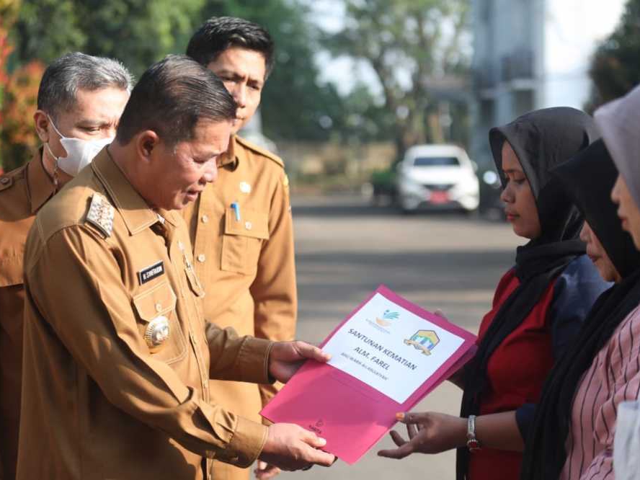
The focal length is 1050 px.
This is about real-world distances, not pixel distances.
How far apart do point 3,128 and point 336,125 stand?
60089 millimetres

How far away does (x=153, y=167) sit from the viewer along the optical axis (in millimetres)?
2768

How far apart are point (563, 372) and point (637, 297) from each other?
1.00ft

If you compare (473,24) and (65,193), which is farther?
(473,24)

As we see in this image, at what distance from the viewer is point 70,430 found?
268 centimetres

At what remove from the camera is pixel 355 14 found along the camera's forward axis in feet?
201

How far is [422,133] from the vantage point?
63.7 metres

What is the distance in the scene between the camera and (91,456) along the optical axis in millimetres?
2683

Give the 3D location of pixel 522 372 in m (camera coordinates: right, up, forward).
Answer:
(0.60, -0.39, 3.11)

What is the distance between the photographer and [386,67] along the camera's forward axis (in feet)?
205

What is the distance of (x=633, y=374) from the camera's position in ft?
8.13

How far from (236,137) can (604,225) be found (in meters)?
1.71

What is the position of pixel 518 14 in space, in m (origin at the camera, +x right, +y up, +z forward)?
(7.28, 8.26, 38.50)

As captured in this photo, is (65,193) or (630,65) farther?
(630,65)

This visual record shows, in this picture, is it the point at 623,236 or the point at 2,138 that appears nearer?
the point at 623,236

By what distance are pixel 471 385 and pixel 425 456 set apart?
3307 millimetres

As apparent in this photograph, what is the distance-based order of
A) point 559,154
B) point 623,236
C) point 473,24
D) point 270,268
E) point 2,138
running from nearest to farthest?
point 623,236
point 559,154
point 270,268
point 2,138
point 473,24

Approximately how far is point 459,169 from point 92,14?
11.8 meters

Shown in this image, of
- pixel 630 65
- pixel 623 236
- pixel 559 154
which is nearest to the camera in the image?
pixel 623 236

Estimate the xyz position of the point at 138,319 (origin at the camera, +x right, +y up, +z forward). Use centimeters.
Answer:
(-47, -20, 271)

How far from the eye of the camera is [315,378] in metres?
3.22

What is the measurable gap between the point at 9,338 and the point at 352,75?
61.3m

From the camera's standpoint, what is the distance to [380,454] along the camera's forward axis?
3.15 meters
